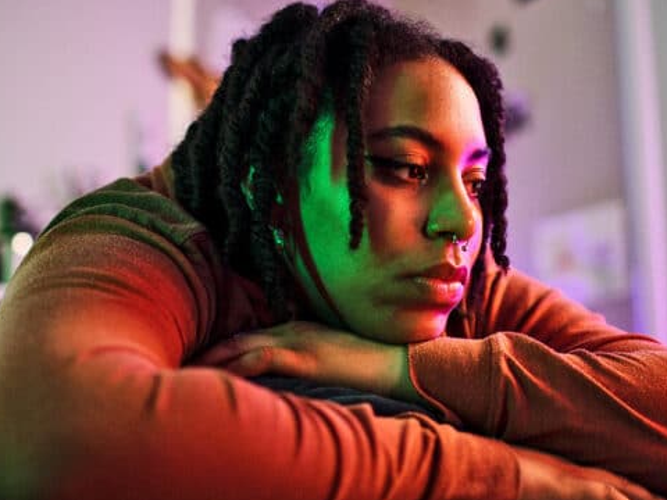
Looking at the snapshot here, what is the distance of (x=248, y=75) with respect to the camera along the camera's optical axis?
0.96 meters

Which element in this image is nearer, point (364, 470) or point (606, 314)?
point (364, 470)

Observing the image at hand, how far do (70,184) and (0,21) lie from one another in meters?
0.55

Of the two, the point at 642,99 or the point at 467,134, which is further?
the point at 642,99

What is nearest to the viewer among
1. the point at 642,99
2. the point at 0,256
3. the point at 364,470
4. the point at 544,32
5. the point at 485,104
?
the point at 364,470

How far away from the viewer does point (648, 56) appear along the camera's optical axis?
290 centimetres

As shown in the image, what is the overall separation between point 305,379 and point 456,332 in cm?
27

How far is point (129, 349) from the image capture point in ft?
2.11

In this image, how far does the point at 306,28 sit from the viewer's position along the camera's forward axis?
96 cm

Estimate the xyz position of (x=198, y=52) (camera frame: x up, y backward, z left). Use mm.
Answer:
(737, -3162, 504)

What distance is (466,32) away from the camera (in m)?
3.77

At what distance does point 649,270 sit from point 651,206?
218 mm

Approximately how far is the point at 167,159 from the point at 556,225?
2422mm

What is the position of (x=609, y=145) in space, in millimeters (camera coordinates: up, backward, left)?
(386, -3057, -1014)

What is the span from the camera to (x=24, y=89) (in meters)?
2.74

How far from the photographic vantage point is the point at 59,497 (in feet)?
1.79

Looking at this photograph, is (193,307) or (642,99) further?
(642,99)

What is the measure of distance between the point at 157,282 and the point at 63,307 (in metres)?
0.11

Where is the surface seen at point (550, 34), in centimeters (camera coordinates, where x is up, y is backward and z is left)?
(87, -335, -87)

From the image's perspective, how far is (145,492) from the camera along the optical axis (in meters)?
0.55

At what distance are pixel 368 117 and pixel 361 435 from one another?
387 millimetres

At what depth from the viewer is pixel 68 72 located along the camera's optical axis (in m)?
2.83

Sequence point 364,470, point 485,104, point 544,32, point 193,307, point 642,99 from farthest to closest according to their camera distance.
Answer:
1. point 544,32
2. point 642,99
3. point 485,104
4. point 193,307
5. point 364,470
